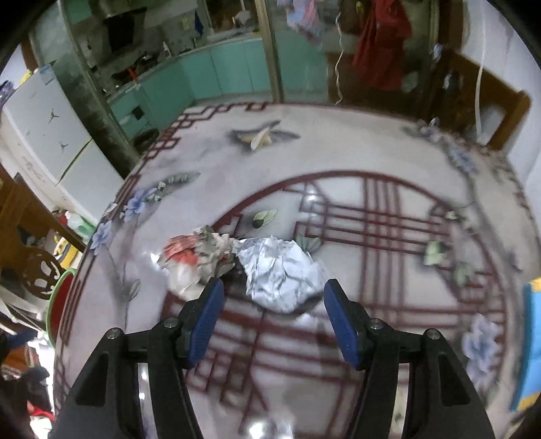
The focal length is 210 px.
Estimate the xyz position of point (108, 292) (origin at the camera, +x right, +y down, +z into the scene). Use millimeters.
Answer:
(-231, 91, 218)

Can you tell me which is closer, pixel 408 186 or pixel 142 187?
pixel 408 186

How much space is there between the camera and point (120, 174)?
1.50 m

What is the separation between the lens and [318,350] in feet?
0.53

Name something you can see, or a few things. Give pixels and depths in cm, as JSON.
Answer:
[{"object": "silver-white foil wad", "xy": [282, 274], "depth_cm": 15.9}, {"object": "red-and-grey wrapper", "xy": [194, 258], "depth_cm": 16.1}]

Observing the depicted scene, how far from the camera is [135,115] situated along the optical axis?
146.5 cm

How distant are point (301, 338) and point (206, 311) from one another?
0.12m

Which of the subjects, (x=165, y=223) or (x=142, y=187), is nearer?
(x=165, y=223)

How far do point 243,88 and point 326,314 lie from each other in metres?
2.60

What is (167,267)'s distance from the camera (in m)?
0.16

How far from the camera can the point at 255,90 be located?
206.9 centimetres

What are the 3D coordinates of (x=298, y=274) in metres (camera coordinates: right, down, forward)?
(0.021, 0.036, 0.158)

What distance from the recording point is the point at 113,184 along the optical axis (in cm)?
139.9

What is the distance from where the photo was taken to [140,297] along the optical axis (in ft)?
0.69

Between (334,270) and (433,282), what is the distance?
11.9cm

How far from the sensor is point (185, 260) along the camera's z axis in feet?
0.52

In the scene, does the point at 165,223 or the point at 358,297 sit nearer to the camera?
the point at 358,297

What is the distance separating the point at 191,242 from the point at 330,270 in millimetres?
134
